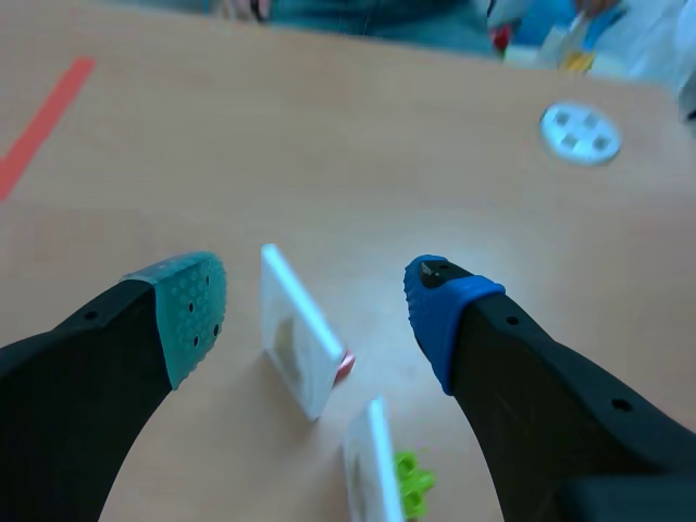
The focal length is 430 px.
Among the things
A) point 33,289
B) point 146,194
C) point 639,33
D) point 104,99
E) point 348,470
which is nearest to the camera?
point 348,470

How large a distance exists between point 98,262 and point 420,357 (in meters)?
0.23

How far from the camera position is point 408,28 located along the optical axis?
73.9 centimetres

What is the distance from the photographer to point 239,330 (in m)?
0.28

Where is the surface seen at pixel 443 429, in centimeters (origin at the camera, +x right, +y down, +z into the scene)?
(5.5, 10.5, 26.2)

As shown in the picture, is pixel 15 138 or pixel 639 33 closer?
pixel 15 138

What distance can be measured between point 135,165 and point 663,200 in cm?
46.4

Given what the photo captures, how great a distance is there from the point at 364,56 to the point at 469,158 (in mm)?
167

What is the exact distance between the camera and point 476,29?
0.77m

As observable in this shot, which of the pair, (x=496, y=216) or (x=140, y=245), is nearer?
(x=140, y=245)

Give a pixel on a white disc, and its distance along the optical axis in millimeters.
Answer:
(579, 133), 417 millimeters

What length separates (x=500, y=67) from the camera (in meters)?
0.46

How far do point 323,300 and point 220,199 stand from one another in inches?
4.68

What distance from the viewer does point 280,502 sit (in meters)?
0.23

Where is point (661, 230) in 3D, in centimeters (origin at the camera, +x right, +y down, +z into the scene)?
(26.7, -2.5, 36.6)

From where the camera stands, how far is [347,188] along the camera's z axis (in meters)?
0.35

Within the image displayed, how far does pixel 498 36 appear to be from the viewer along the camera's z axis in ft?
4.26

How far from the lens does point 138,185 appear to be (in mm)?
333
